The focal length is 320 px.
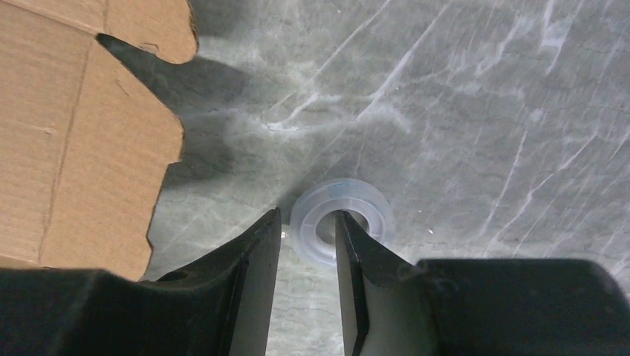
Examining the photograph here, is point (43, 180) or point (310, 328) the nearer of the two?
point (43, 180)

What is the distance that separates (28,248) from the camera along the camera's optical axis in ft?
0.381

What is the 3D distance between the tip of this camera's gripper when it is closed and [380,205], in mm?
34

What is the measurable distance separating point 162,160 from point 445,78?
0.359ft

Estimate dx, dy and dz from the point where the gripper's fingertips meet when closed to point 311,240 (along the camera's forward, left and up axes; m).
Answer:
(0.012, -0.001, -0.013)

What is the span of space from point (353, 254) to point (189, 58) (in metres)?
0.078

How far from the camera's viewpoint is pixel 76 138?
0.364 feet

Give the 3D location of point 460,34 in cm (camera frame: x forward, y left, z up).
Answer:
(12.2, -5.3, 5.4)

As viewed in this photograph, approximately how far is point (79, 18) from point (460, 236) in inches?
7.19

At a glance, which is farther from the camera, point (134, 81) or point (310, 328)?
point (310, 328)

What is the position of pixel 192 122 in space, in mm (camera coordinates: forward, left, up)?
(131, 52, 22)

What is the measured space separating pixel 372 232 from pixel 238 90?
0.090 m

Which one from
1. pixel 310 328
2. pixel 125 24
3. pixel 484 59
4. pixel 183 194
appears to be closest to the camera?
pixel 125 24

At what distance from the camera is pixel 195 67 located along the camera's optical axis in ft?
0.399

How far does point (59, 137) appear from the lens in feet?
0.364

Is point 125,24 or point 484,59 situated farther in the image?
point 484,59

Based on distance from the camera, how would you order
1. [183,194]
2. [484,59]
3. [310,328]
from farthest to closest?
1. [310,328]
2. [183,194]
3. [484,59]

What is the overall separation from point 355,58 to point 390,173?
5.3cm

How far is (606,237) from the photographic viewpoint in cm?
17.2

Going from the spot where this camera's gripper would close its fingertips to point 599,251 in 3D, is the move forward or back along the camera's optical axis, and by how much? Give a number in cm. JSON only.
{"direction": "forward", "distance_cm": 2.7}

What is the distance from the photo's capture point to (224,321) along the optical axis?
63 mm

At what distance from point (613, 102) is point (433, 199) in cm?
8.5

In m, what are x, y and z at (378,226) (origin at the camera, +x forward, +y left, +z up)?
(0.156, -0.028, -0.024)

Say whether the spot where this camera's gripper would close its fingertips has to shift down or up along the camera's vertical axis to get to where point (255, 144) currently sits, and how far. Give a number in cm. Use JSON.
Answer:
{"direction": "up", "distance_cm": 3.2}

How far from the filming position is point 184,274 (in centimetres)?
7.3

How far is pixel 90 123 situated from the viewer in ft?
0.358

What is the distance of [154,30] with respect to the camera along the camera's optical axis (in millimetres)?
101
